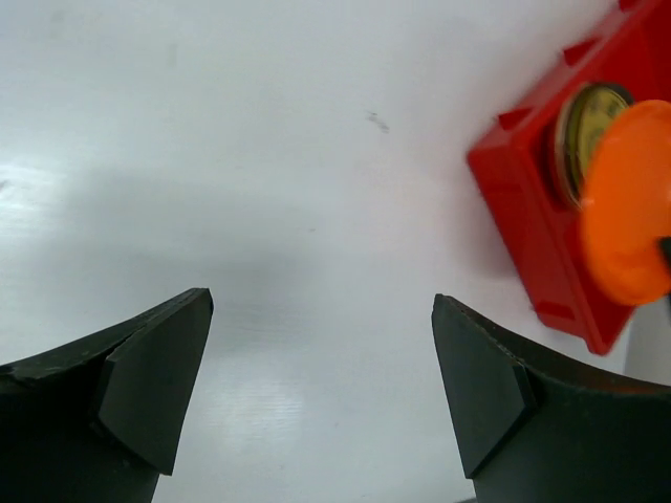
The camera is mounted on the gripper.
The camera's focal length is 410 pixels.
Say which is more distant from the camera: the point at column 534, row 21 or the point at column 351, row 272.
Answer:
the point at column 534, row 21
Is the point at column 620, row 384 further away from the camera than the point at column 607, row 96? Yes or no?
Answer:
no
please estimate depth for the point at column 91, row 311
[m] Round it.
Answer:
0.26 metres
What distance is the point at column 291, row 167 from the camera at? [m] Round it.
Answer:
0.33 metres
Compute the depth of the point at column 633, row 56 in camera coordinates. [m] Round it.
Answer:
0.58 metres
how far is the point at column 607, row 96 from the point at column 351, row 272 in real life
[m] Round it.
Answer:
0.38 metres
